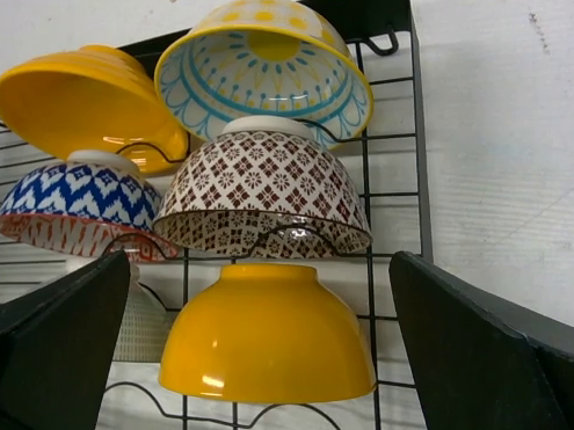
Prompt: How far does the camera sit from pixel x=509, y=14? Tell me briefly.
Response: Measured from the camera, pixel x=509, y=14 is 279 mm away.

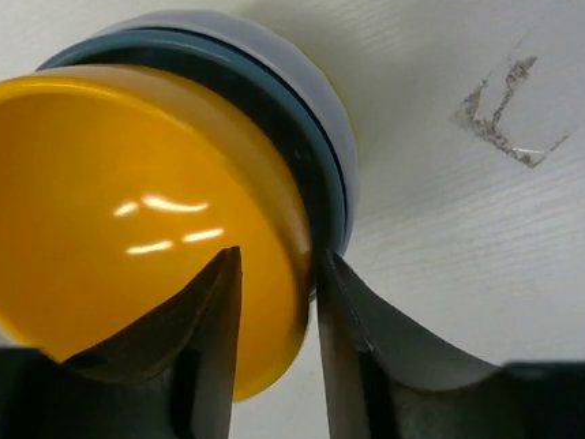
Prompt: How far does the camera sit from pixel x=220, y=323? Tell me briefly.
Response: Measured from the camera, pixel x=220, y=323 is 102 mm away.

